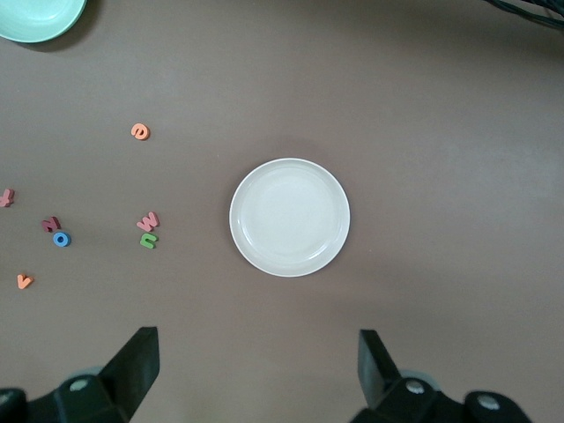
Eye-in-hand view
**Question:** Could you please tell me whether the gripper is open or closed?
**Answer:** Open

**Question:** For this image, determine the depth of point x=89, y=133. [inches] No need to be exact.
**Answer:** It's roughly 22 inches from the lens.

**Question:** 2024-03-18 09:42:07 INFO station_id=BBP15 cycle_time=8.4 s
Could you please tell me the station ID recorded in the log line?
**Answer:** The station ID is BBP15.

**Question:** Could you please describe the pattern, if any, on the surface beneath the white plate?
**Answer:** Plain, with no pattern

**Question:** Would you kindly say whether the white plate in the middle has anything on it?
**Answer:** The white plate is empty.

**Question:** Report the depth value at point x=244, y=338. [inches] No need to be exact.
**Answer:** Somewhere near 24 inches.

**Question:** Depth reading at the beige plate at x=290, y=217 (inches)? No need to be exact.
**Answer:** It's roughly 23 inches from the lens.

